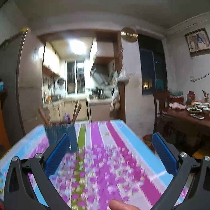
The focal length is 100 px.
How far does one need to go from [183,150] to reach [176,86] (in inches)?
57.57

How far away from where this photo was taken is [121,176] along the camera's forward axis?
10.18 inches

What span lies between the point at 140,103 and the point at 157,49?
1.421 m

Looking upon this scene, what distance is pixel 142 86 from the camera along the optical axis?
5.846 ft

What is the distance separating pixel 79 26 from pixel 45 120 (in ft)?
5.728

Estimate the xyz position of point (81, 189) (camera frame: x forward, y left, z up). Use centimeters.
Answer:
(20.9, 7.5, -24.9)

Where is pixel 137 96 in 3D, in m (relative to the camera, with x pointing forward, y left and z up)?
(1.718, -0.591, 0.158)

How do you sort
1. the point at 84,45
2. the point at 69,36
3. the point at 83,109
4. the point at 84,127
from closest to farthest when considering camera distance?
the point at 84,127 < the point at 69,36 < the point at 84,45 < the point at 83,109

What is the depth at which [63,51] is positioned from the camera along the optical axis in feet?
8.637

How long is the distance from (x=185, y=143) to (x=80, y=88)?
3.659 metres

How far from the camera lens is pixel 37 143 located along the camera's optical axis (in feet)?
1.503

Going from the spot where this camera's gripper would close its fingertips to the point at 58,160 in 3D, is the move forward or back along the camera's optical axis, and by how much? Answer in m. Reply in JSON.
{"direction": "back", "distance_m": 0.050}

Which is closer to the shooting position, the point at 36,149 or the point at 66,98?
the point at 36,149

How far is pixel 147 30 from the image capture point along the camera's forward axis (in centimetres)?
159.7

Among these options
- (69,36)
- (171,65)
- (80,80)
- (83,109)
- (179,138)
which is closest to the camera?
(179,138)

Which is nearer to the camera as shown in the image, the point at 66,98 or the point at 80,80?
the point at 66,98

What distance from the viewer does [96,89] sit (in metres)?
2.397

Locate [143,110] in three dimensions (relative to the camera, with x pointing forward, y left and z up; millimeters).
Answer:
(1786, -734, -111)

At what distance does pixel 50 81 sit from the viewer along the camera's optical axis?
3.101 m

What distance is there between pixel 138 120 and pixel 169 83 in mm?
1229

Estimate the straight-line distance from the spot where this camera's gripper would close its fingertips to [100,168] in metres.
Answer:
0.264

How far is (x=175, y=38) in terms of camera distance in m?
1.497

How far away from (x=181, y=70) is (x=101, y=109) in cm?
197.0

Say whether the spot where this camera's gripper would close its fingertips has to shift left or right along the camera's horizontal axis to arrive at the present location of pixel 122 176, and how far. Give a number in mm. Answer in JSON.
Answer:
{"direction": "right", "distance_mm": 45}

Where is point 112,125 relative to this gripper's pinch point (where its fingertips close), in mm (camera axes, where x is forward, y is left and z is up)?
(611, -49, -118)

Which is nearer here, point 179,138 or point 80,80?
point 179,138

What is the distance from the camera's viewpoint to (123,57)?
5.130 ft
